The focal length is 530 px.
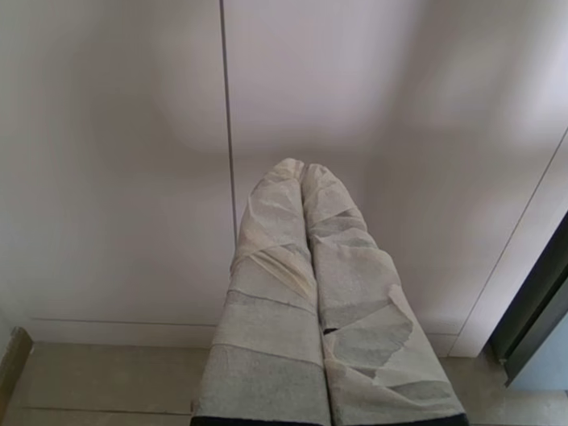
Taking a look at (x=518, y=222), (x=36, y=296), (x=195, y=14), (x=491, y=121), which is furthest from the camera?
(x=36, y=296)

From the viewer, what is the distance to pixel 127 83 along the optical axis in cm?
67.9

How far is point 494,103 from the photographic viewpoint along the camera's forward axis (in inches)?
28.09

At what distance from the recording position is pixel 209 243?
0.93 m

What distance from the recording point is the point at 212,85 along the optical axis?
27.06 inches

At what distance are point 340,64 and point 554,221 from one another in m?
0.47

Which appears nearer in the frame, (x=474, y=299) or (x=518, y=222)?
(x=518, y=222)

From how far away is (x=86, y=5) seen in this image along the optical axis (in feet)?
1.96

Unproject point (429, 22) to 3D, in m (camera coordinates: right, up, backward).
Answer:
(0.167, 0.223, -0.626)

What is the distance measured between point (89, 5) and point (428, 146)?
48.4 cm

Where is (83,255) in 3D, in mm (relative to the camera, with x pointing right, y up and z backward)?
(-370, -77, -950)

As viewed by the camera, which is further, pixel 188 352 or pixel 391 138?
pixel 188 352

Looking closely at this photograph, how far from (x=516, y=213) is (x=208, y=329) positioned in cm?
63.9

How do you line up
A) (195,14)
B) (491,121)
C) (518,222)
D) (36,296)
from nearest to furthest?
(195,14) < (491,121) < (518,222) < (36,296)

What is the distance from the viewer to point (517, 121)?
73.5cm

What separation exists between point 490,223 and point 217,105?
49.1 cm

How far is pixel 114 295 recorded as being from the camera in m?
1.05

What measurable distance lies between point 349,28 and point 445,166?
274 mm

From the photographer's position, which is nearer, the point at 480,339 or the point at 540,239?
the point at 540,239

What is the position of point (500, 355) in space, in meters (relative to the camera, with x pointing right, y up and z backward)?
(0.464, -0.307, -1.174)

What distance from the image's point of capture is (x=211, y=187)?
82.5 centimetres

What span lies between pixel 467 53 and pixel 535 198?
1.009 feet

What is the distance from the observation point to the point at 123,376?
116.5 cm
